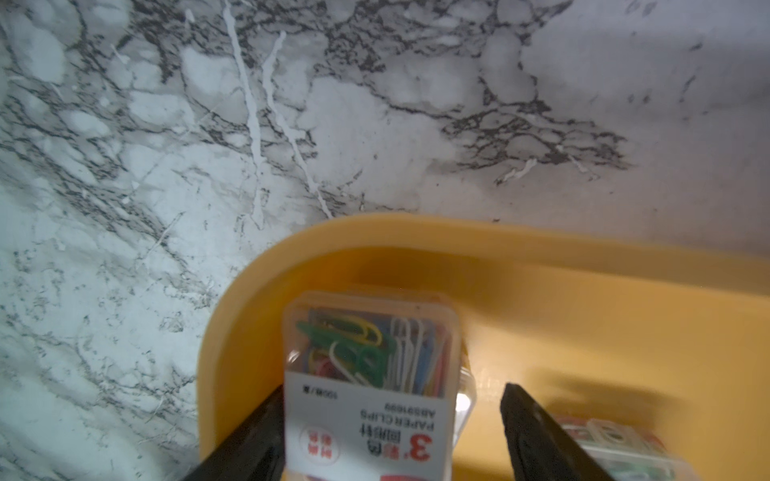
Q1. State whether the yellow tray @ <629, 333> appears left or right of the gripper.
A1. right

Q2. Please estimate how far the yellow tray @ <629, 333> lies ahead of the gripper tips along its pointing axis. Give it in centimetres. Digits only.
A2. 1.7

